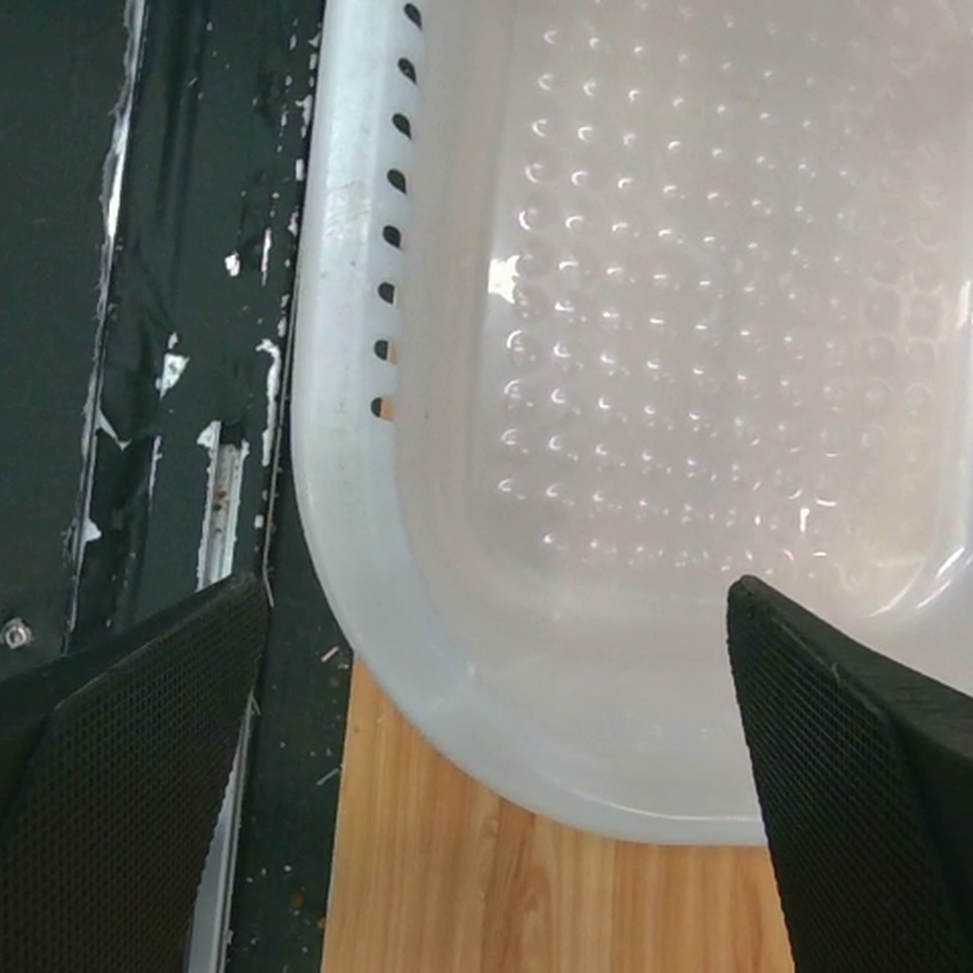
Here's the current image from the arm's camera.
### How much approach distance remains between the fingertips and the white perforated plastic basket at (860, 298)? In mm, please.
203

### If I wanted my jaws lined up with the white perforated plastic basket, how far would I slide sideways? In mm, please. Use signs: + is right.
140

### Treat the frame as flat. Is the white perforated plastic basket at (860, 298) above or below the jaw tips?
above

